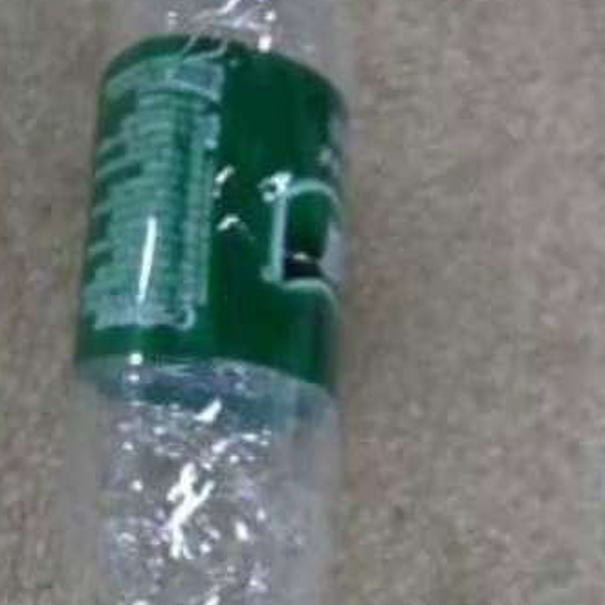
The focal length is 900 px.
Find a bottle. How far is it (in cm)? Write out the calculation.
Location: (209, 413)
Edge pixels: (73, 409), (336, 421)
Span in the image = sqrt((336 - 73)^2 + (421 - 409)^2) = 263 px
Actual span: about 5.7 cm
Depth = focal length * actual span / span in the image = 900 * 5.7 / 263 = 19.5 cm
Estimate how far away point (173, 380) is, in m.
0.181
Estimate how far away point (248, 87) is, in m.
0.188
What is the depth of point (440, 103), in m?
0.261
